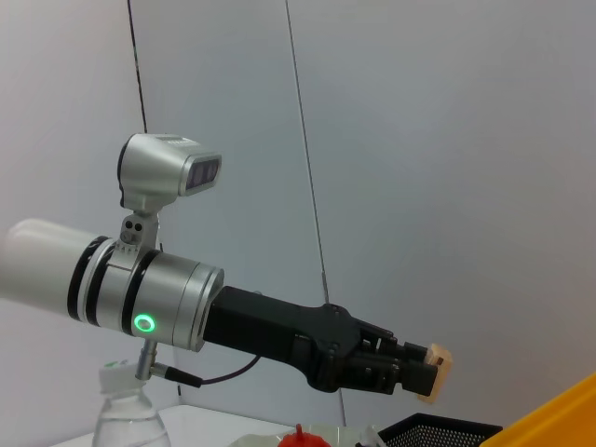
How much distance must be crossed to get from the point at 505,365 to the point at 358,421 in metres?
0.224

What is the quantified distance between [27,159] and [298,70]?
465 millimetres

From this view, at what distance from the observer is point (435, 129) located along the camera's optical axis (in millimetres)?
590

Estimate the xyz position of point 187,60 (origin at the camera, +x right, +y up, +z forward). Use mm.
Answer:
(-188, 264, 914)

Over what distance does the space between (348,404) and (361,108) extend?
36.8 centimetres

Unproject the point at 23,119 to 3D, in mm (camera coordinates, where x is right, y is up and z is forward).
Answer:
(-439, 165, 893)

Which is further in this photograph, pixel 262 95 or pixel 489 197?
pixel 262 95

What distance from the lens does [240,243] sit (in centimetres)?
85.2

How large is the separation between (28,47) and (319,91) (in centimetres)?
51.6

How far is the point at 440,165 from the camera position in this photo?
588 mm

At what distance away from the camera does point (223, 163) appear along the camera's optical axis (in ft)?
2.840

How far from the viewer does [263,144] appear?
31.29 inches

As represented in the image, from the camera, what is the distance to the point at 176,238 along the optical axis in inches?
38.76

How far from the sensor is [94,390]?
3.018 feet

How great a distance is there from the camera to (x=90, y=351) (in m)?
0.923

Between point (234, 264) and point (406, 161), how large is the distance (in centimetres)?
35.8

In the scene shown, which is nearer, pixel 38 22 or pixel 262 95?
pixel 262 95

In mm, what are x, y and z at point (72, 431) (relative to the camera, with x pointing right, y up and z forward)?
(-363, -324, 891)

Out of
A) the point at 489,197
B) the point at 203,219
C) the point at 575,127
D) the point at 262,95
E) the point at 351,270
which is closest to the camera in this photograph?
the point at 575,127

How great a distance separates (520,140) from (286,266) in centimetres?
36.5

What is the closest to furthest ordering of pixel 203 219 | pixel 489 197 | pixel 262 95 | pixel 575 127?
pixel 575 127, pixel 489 197, pixel 262 95, pixel 203 219

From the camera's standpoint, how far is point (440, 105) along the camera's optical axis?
584 mm

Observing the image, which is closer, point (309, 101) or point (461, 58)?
point (461, 58)
